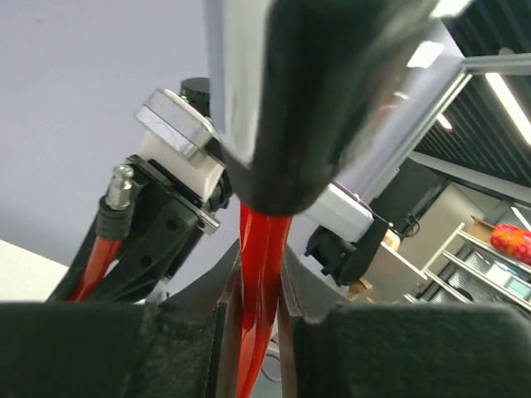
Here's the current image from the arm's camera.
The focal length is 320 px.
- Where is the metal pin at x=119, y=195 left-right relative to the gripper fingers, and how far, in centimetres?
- Maybe 7.3 centimetres to the left.
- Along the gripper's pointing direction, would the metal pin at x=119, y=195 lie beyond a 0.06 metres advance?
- nope
